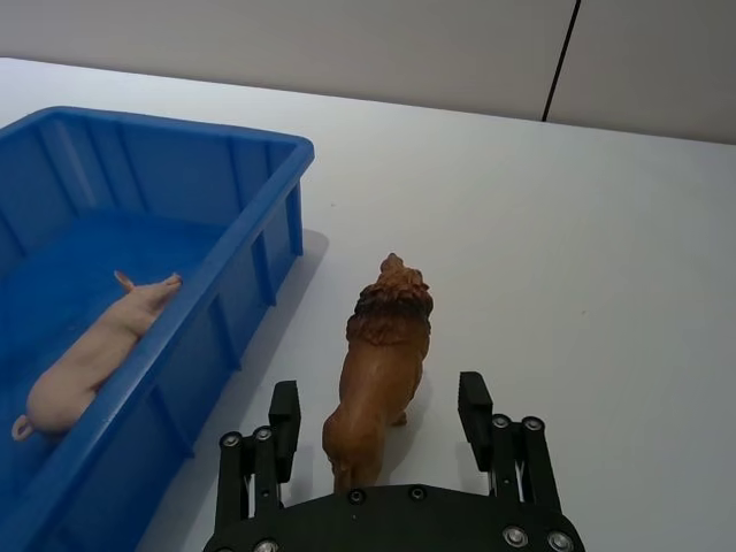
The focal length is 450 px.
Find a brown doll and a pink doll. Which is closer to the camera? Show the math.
Brown doll: pixel (378, 344), depth ≈ 17.1 cm
Pink doll: pixel (99, 344), depth ≈ 19.2 cm
Compare the depths: 17.1 < 19.2
Closer to the camera: brown doll
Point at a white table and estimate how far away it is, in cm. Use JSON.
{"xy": [597, 229], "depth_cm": 33.3}
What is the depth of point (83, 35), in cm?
52.2
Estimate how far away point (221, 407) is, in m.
0.210
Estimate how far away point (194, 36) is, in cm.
49.8
